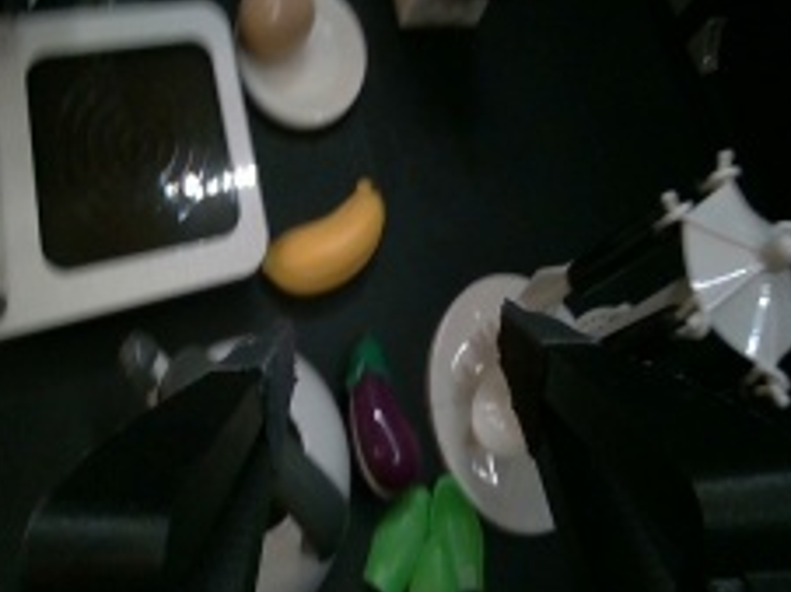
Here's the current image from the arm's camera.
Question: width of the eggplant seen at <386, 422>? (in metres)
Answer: 0.033 m.

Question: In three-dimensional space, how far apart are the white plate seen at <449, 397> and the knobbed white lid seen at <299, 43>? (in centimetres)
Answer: 23.5 cm.

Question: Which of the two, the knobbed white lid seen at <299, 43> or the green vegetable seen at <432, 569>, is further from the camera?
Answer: The knobbed white lid.

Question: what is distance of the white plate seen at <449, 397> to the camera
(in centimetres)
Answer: 40.5 cm.

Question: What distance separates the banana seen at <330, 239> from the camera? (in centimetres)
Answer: 39.2 cm.

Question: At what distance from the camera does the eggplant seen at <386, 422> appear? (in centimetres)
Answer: 35.1 cm.

